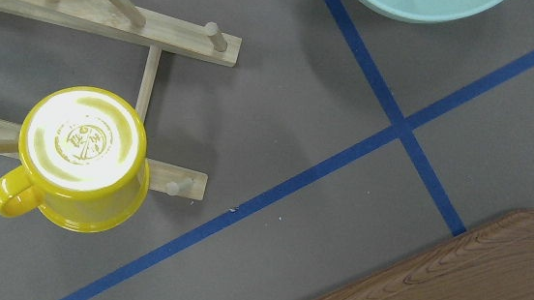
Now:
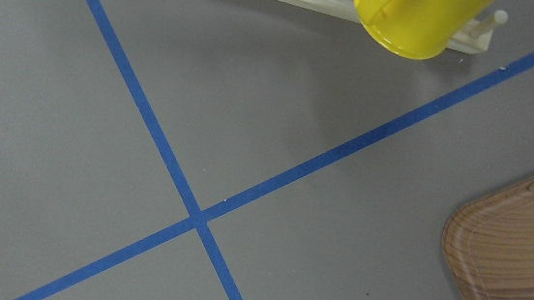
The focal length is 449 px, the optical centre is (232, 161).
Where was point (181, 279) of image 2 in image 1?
out of view
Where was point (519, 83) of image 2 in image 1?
[249, 225]
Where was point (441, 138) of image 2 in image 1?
[176, 281]
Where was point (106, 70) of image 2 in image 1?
out of view
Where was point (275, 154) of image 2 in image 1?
[21, 297]
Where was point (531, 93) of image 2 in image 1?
[262, 234]
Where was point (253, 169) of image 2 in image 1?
out of view
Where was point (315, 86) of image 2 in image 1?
[55, 230]
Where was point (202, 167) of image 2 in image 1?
out of view
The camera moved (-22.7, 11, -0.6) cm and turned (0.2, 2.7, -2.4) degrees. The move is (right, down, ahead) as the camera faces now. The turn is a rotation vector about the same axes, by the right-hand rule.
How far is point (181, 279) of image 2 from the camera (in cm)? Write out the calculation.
In image 1: out of view, so can't triangulate
Depth ~ 36.6 cm
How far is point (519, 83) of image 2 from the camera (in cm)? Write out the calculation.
In image 1: (249, 225)
Lens distortion: small
Corrected for the turn = (249, 225) rotated by (-0.2, -2.7, 2.4) degrees = (225, 227)
Shift in x = 225 - 519 = -294 px
Pixels from centre = 225 - 232 = -7 px
Depth = (focal length * move right - pixels from centre * move ahead) / shift = (449 * (-22.7) - (-7) * (-0.6)) / (-294) = (-10192.3 - 4.2) / (-294) = -10196.5 / (-294) = 34.7 cm
